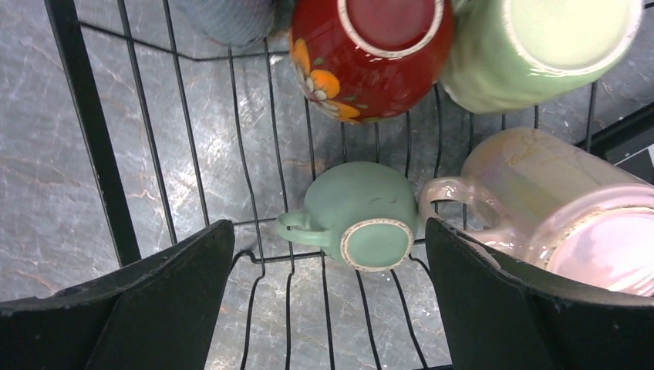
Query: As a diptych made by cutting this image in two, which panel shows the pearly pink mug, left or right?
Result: Right
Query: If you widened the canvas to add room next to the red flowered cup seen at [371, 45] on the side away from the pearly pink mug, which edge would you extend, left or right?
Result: Left
